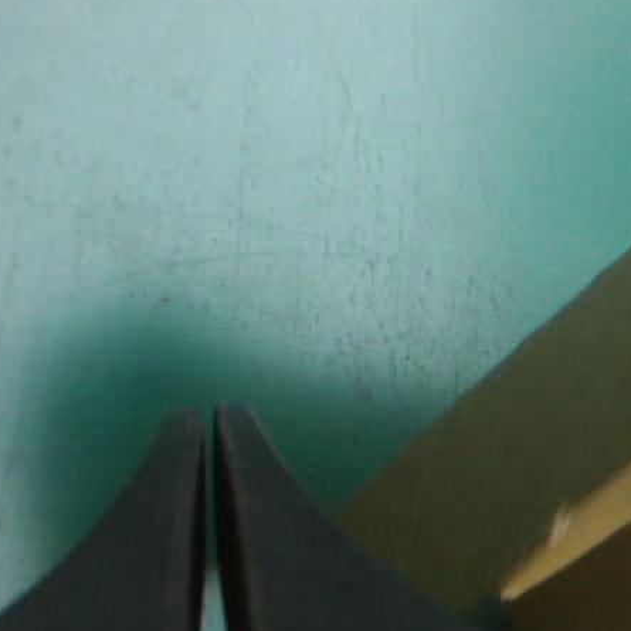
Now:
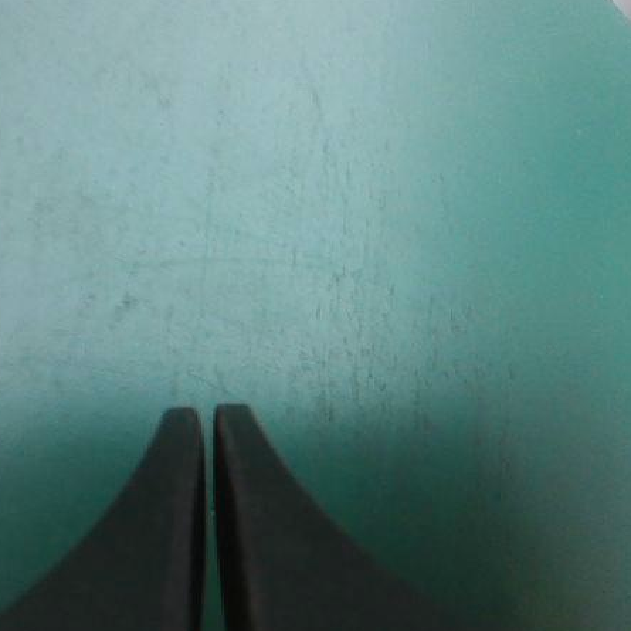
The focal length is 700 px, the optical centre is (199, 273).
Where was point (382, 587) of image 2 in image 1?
on the gripper
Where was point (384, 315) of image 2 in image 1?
[421, 298]
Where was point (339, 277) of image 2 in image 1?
[373, 263]
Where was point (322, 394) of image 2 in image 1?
[359, 378]
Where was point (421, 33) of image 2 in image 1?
[454, 12]
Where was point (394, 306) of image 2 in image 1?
[431, 289]
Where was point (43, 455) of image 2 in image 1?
[91, 444]
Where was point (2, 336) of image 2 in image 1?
[49, 337]
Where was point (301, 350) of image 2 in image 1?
[336, 337]
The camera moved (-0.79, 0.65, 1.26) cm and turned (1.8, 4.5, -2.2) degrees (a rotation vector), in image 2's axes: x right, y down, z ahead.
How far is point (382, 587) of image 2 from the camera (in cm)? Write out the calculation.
In image 1: it moves with the camera, so can't triangulate
Estimated depth ~ 6.7 cm
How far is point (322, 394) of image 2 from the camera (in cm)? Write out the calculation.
In image 1: (359, 378)
Lens distortion: small
Corrected for the turn = (359, 378) rotated by (-1.8, -4.5, 2.2) degrees = (298, 404)
Shift in x = 298 - 322 = -24 px
Pixels from centre = 298 - 199 = 99 px
Depth = (focal length * move right - pixels from centre * move ahead) / shift = (700 * (-0.79) - 99 * 1.26) / (-24) = (-553 - 124.74) / (-24) = -677.74 / (-24) = 28.2 cm
